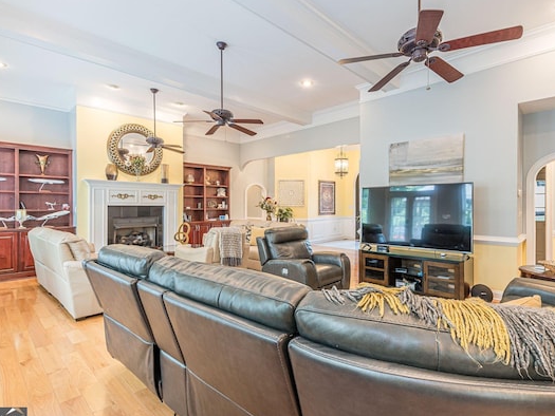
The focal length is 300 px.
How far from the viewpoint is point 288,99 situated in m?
5.67

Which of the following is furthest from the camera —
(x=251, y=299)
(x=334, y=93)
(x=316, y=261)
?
(x=334, y=93)

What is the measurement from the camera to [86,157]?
564cm

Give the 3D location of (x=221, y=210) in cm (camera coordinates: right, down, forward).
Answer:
(-148, 7, 824)

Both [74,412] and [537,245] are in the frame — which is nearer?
[74,412]

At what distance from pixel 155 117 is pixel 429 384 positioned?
6.84m

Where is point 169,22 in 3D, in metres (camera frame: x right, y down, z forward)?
(-1.16, -2.01, 3.33)

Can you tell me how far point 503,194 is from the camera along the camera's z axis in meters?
3.52

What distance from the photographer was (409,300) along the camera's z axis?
35.8 inches

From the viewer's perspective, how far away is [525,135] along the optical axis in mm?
3743

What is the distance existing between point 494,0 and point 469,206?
6.97ft

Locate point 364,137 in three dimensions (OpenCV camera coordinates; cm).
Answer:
(142, -114, 482)

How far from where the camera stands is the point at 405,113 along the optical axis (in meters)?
4.35

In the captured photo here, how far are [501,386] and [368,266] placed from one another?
147 inches

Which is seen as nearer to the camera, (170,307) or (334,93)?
(170,307)

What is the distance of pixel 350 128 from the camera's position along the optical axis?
19.3ft

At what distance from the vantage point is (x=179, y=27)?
3.43 meters

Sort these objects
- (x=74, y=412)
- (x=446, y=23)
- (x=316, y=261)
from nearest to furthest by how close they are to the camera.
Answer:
1. (x=74, y=412)
2. (x=446, y=23)
3. (x=316, y=261)

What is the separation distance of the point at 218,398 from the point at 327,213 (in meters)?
8.70

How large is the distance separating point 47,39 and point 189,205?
15.4 ft

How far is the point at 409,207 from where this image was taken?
156 inches

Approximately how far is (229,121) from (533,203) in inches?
168

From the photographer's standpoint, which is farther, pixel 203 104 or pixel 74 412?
pixel 203 104
